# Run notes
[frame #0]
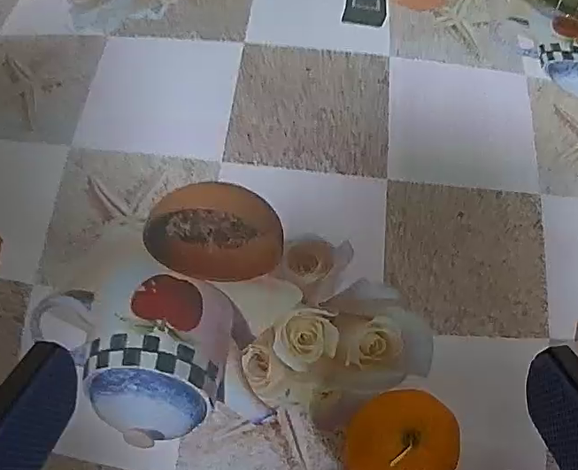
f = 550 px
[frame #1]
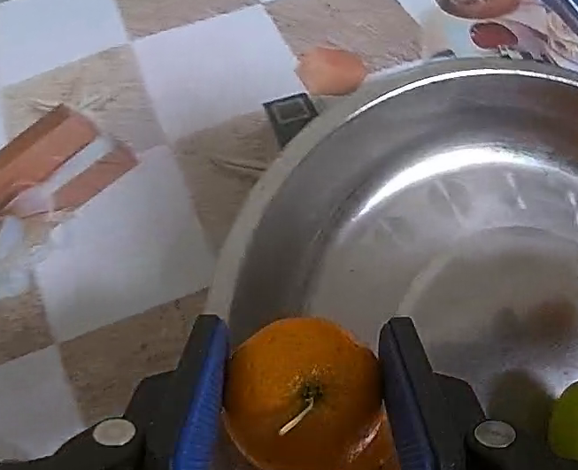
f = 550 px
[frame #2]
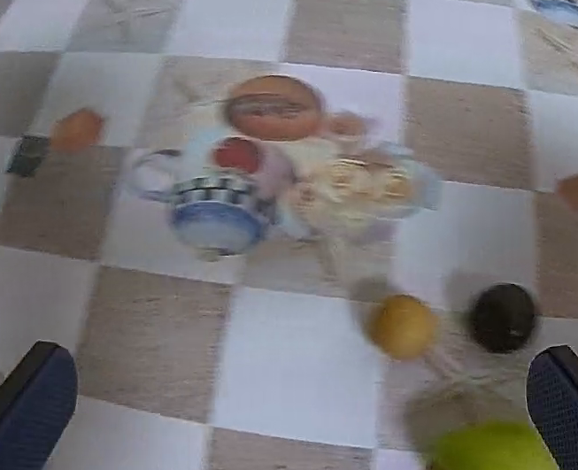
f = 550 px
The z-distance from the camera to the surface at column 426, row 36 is 28.1 cm.
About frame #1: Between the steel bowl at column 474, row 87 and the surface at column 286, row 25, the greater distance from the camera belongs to the surface at column 286, row 25.
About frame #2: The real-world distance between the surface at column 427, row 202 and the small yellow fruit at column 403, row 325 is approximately 6.7 cm.
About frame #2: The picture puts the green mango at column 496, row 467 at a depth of 16.9 cm.
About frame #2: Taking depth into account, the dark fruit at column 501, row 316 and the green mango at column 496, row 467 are 6.0 cm apart.
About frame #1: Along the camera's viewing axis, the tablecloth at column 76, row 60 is 22.8 cm out.
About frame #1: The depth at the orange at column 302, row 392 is 10.6 cm.
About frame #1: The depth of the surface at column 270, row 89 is 22.6 cm.
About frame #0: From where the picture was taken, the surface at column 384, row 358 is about 18.8 cm away.
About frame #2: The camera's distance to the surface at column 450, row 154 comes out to 25.3 cm.
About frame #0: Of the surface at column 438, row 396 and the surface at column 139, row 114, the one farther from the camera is the surface at column 139, row 114.
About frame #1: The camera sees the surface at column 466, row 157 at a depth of 21.2 cm.
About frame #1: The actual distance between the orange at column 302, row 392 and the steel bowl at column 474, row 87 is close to 14.6 cm.
